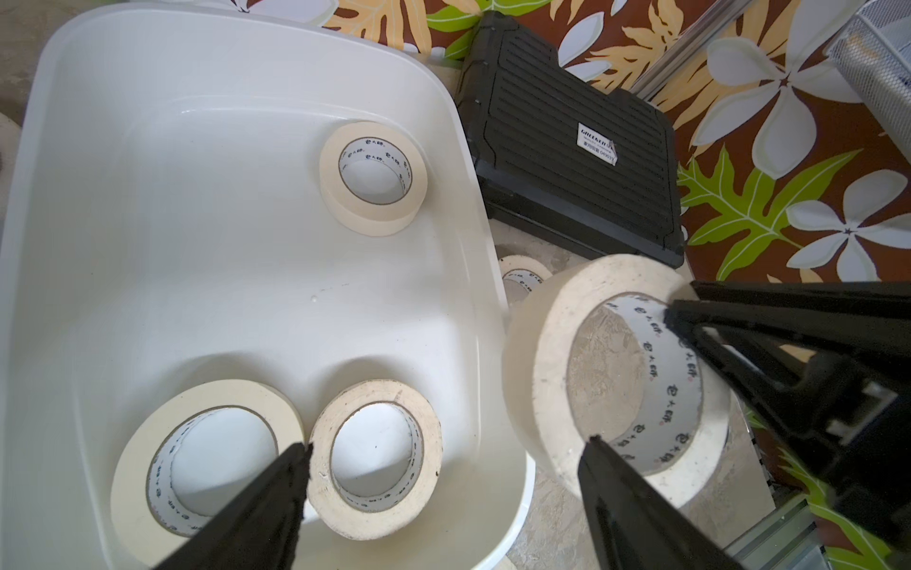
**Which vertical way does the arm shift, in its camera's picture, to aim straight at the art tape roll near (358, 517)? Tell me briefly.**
Nudge it down.

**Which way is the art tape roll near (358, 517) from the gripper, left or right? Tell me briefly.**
That's left.

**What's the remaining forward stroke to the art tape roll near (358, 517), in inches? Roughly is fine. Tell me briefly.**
I'd say 3 inches.

